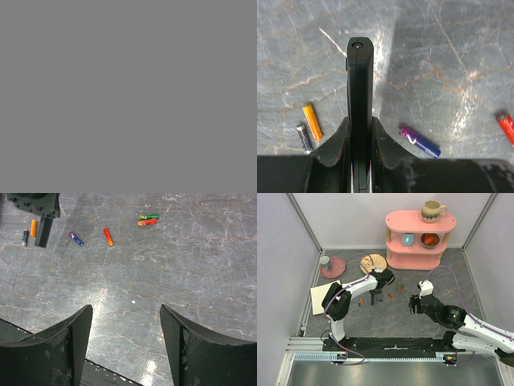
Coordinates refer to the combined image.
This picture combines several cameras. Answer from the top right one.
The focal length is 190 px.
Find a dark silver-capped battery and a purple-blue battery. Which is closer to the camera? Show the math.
Dark silver-capped battery: at (304, 137), depth ≈ 22.8 cm
Purple-blue battery: at (420, 140), depth ≈ 18.0 cm
Comparison: 18.0 < 22.8
Closer to the camera: purple-blue battery
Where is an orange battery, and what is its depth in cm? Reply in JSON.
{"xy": [312, 122], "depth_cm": 21.3}
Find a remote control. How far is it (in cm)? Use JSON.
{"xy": [360, 93], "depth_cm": 9.1}
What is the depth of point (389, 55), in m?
0.169
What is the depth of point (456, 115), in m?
0.170
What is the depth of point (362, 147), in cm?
11.0
